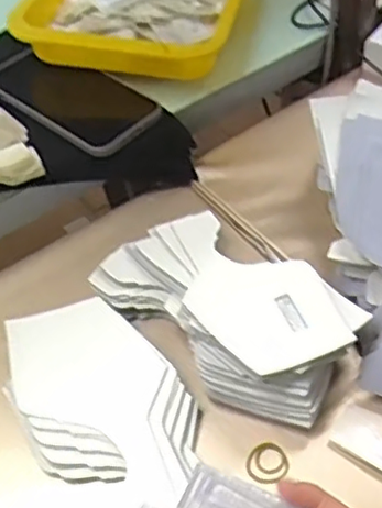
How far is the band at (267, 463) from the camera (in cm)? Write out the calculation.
Opposite edges: (245, 463), (289, 463)
Actual size ≈ 2.9 cm
Size in the image = 289 − 245 = 44 px
Focal length ≈ 690 px
Depth = focal length × actual size / size in the image = 690 × 2.9 / 44 = 45.5 cm
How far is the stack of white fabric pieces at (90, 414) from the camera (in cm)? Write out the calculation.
Opposite edges: (97, 296), (97, 480)
Actual size ≈ 12.6 cm
Size in the image = 480 − 296 = 184 px
Depth = focal length × actual size / size in the image = 690 × 12.6 / 184 = 47.2 cm
